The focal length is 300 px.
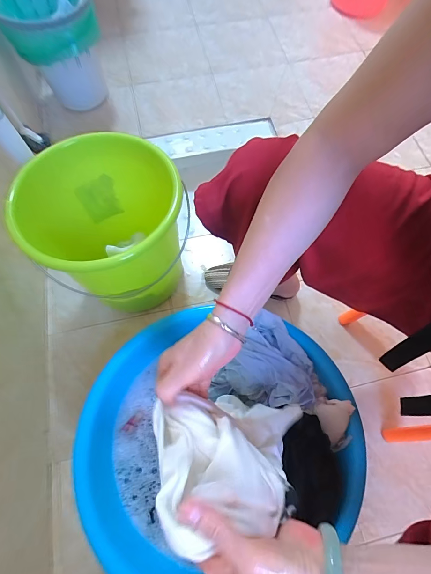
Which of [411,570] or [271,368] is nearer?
[411,570]

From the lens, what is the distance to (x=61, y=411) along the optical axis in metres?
0.692

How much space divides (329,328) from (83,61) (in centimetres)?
102.5

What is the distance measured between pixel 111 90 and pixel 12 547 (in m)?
1.276

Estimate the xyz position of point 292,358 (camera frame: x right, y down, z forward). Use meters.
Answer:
(0.152, 0.143, 0.574)

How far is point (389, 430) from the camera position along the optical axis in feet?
2.065

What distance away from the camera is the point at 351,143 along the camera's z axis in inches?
10.82

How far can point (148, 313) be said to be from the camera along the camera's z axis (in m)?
0.800

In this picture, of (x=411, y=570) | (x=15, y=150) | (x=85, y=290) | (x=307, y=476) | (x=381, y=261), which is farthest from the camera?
(x=15, y=150)

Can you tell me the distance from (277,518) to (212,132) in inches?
43.82

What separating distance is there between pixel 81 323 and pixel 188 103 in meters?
0.857

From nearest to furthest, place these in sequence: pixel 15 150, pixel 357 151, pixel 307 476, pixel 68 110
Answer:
pixel 357 151 < pixel 307 476 < pixel 15 150 < pixel 68 110

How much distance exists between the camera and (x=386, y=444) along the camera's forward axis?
2.081ft

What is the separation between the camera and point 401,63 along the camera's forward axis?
0.737 feet

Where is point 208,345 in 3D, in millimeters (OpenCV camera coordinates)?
(-6, 61, 307)

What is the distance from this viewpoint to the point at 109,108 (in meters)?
1.087

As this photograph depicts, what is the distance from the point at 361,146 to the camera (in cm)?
27.6

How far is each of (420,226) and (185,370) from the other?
333mm

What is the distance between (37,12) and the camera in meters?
0.973

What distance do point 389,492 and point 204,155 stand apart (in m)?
1.072

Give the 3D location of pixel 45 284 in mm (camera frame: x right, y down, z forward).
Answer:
(-423, 0, 787)

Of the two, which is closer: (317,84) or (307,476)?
(307,476)

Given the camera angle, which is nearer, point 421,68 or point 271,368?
point 421,68
